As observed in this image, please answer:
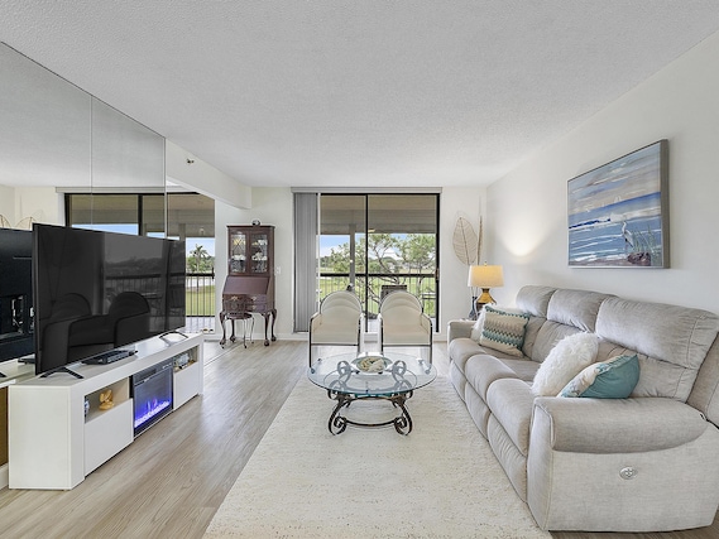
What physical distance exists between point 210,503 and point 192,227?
5.86m

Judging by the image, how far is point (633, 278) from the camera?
2.61 metres

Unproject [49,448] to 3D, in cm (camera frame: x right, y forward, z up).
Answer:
(-178, 227, -103)

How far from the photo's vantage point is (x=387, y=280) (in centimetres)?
651

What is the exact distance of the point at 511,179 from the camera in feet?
16.3

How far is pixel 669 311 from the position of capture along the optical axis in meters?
1.99

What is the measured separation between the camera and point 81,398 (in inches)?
92.4

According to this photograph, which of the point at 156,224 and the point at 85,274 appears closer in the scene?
the point at 85,274

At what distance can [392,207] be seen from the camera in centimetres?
649

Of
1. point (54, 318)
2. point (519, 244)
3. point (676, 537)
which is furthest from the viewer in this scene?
point (519, 244)

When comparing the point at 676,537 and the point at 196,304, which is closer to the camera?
the point at 676,537

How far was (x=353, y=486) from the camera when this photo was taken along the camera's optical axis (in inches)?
85.7

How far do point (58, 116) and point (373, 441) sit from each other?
3.13m

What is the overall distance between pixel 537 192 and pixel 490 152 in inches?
26.9

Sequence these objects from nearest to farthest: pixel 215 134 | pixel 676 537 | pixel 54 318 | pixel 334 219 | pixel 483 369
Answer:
pixel 676 537, pixel 54 318, pixel 483 369, pixel 215 134, pixel 334 219

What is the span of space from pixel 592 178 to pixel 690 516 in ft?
7.57

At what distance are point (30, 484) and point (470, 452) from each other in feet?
8.70

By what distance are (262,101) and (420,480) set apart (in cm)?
283

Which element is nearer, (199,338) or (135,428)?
(135,428)

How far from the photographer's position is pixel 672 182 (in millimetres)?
2256

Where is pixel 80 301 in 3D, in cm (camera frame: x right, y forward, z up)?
(-181, 256, -20)

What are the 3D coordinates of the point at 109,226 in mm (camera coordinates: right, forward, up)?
(-2024, 3185, 349)

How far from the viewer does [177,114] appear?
3.21 meters
